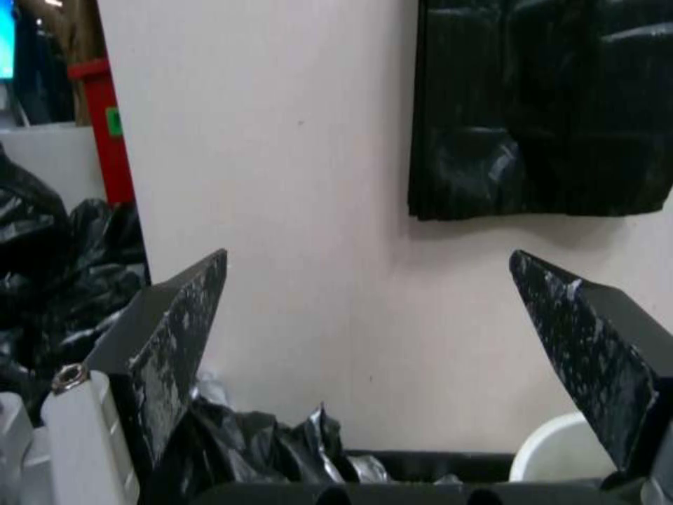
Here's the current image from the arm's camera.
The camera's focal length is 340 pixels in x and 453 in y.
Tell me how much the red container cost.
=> The photo can't show what the red container cost.
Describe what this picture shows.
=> Two worn, dark gripper fingers reach over a pale flat surface with a folded black plastic sheet or bag stack at the upper right, crumpled black plastic at the left and bottom, a red container at the upper left and a round white object at the lower right.
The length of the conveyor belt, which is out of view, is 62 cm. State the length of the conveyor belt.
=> 62 cm
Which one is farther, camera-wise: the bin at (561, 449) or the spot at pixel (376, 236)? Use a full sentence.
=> Of the bin at (561, 449) and the spot at pixel (376, 236), the one sitting further away is the spot at pixel (376, 236).
